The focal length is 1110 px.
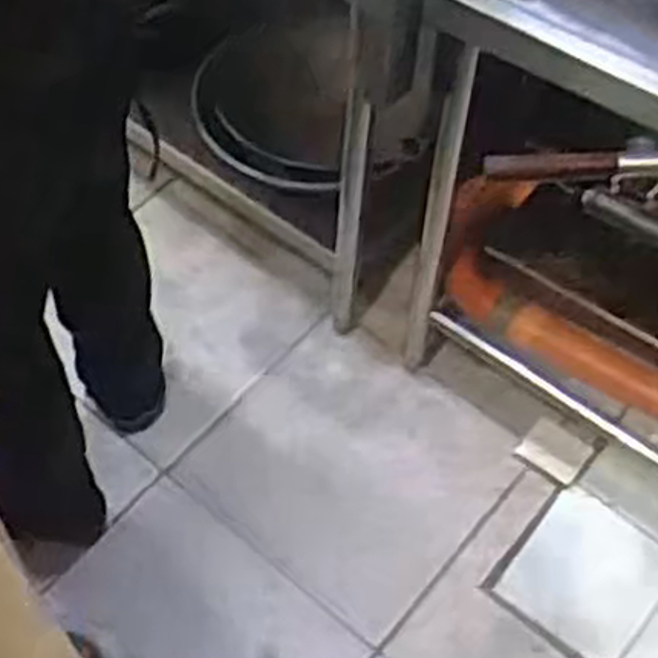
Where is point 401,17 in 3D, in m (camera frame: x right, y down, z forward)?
(0.084, -0.358, 1.266)

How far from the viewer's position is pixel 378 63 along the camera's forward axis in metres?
1.331

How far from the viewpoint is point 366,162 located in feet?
4.817

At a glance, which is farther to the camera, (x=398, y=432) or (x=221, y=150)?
(x=398, y=432)

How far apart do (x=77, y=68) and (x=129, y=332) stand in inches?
17.01

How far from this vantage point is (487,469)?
5.808 ft

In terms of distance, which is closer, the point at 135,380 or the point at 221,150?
the point at 221,150

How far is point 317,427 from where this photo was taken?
171.8 centimetres

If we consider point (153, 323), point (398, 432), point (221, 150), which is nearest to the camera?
point (221, 150)

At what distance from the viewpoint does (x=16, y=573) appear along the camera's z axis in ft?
4.925

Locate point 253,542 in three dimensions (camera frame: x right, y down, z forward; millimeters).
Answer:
(-113, 313, 1671)

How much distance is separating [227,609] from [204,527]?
0.119 m

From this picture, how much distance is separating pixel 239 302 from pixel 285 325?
8.1 cm

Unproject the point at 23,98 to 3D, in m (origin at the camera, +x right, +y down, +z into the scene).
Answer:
(-0.365, -0.275, 1.296)

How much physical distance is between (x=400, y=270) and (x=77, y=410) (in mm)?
512

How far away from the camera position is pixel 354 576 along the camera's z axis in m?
1.703

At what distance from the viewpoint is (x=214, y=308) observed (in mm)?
1640

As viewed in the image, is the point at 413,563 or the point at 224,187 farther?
the point at 413,563

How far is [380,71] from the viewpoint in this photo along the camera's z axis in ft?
4.423

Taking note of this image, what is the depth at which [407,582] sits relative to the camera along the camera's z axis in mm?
1716

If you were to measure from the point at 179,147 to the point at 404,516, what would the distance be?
679 millimetres

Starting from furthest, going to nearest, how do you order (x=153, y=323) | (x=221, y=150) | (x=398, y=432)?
(x=398, y=432) > (x=153, y=323) > (x=221, y=150)

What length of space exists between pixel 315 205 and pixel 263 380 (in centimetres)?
29.6
